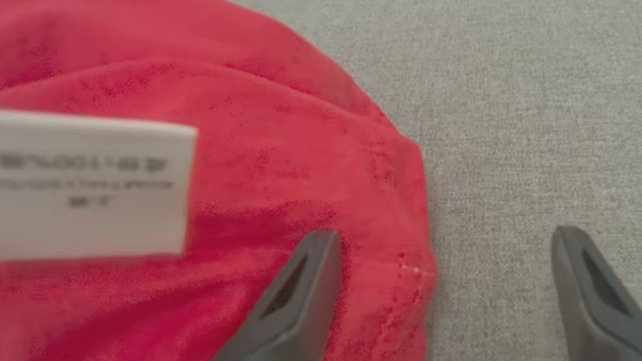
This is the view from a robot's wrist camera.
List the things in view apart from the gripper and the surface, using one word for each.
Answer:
fabric, tag
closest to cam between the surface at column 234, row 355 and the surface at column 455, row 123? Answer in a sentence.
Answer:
From the camera's viewpoint, the closer of the surface at column 234, row 355 and the surface at column 455, row 123 is the surface at column 234, row 355.
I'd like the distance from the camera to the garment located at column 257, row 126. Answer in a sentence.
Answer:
Looking through the camera, the garment located at column 257, row 126 is about 12 cm away.
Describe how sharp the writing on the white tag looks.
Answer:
The writing is blurry and hard to read.
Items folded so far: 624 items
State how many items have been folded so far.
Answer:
So far, 624 items have been folded.
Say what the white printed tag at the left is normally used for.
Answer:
giving fabric or care information
